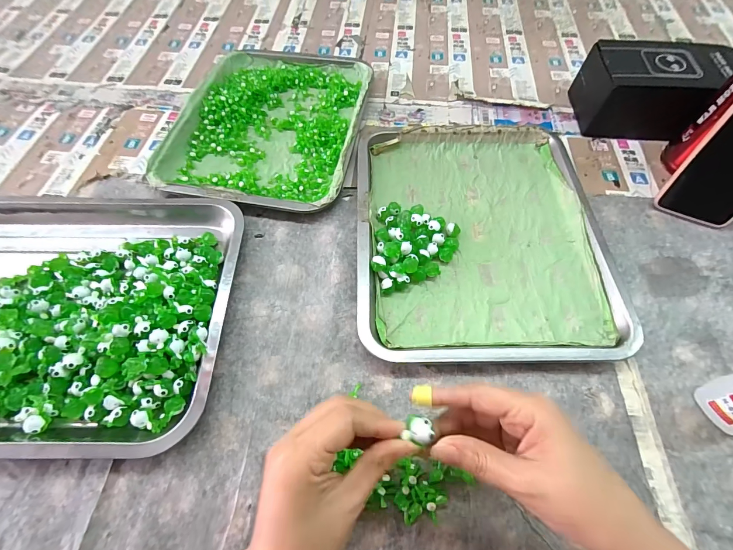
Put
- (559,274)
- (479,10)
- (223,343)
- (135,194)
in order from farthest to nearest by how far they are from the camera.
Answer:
(479,10), (135,194), (559,274), (223,343)

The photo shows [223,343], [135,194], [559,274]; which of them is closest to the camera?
[223,343]

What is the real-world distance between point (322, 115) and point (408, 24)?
29.5cm

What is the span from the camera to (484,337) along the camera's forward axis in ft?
1.072

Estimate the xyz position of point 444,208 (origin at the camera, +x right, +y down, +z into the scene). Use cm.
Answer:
(9.4, -8.0, 40.6)

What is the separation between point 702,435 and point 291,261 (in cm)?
40.6

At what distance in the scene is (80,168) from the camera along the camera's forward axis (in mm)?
444

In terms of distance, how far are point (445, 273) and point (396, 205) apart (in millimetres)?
97

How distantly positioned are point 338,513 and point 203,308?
219 mm

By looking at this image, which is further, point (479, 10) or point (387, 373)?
point (479, 10)

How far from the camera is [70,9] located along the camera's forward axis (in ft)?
2.051

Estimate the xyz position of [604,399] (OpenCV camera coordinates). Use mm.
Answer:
(211, 111, 299)

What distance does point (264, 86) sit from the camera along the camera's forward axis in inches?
19.56

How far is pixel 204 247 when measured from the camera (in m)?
0.368

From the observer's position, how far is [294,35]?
58.7 cm

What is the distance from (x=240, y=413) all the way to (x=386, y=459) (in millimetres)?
155

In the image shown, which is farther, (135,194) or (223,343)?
(135,194)

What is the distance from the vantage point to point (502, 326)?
33.2 cm

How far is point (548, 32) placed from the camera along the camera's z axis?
0.585 meters

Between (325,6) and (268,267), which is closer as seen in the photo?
(268,267)

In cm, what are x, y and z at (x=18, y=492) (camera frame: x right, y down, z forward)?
(-27.6, 17.3, 26.8)

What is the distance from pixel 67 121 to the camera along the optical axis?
0.484 metres

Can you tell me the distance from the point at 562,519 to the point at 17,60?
2.974 ft
